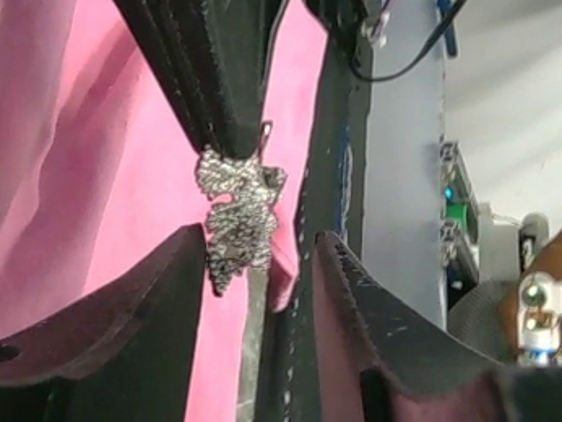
The spot at pixel x=389, y=150: less than 31 centimeters from camera?
Answer: no
How far is the spot at pixel x=452, y=125 from me, looking through this camera? No need to be exact.
Answer: 158 centimeters
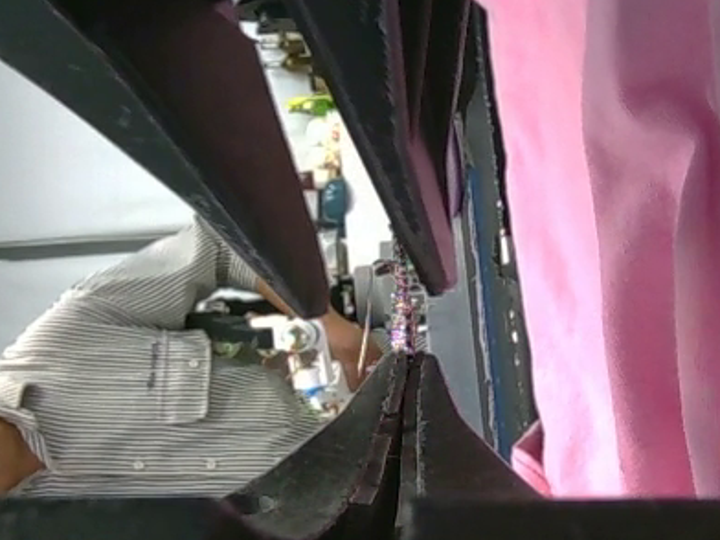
The spot at pixel x=294, y=458: less than 6.6 centimeters from camera?
Answer: no
How far is the spot at pixel x=667, y=87 from me, looking through this camera? No need to be exact.
Answer: 15 centimeters
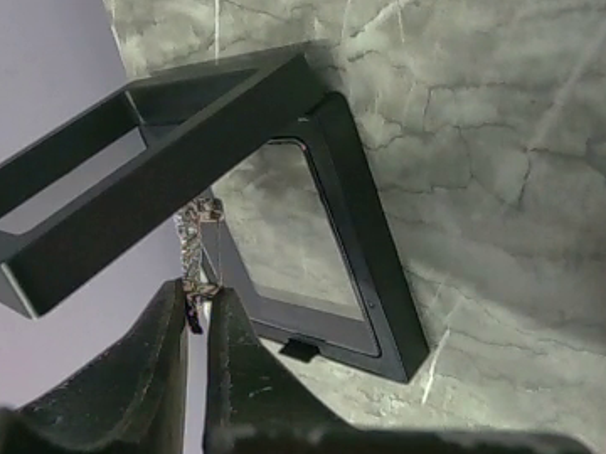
The spot at pixel x=133, y=179: less than 20 centimeters from camera?
Answer: yes
How far is the spot at pixel x=142, y=352 from me, looking through this camera? No need to be exact.
Answer: 10 centimeters
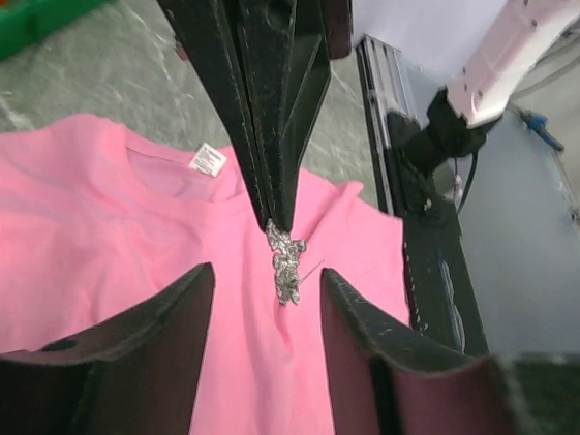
The spot at pixel x=361, y=358: less than 6 centimeters from camera?
Answer: no
How far is the spot at pixel x=426, y=366 from me, looking through this camera? No need to be exact.
Answer: 6 centimeters
